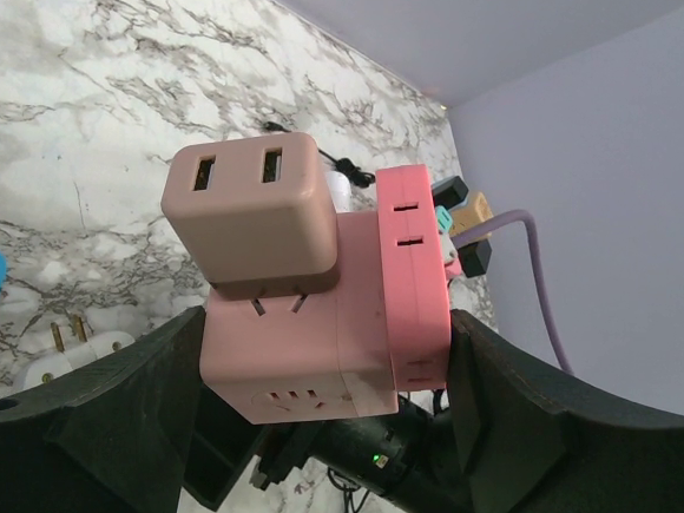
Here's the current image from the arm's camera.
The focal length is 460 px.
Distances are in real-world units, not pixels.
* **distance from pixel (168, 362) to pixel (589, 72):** 908 mm.
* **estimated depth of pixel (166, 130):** 361 mm.
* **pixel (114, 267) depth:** 302 mm.
